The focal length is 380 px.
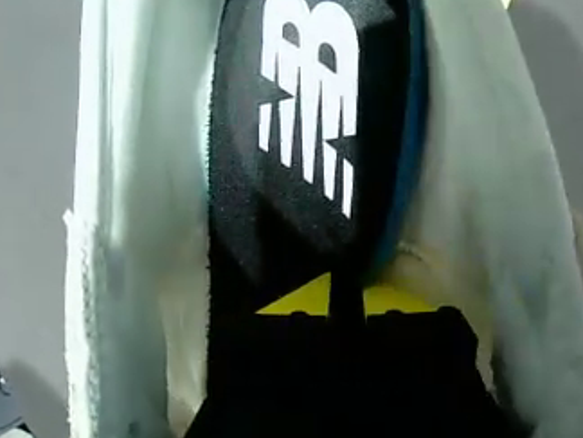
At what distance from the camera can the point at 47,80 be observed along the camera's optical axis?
0.181m

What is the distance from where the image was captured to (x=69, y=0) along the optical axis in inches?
6.64

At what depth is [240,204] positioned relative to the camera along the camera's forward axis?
0.379ft

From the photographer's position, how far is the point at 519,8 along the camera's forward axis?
0.103 meters

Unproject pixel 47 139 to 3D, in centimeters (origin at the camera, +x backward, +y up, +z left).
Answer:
(-18.6, 3.6, 14.3)

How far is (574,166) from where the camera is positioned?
0.353 ft

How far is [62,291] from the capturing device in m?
0.202

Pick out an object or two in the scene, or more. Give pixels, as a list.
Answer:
- insole [312, 119]

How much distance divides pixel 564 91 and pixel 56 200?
0.249 meters

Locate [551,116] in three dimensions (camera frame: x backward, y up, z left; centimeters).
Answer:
(-10.7, 3.2, -9.0)

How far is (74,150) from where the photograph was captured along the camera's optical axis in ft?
0.585

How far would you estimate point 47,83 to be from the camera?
0.594ft
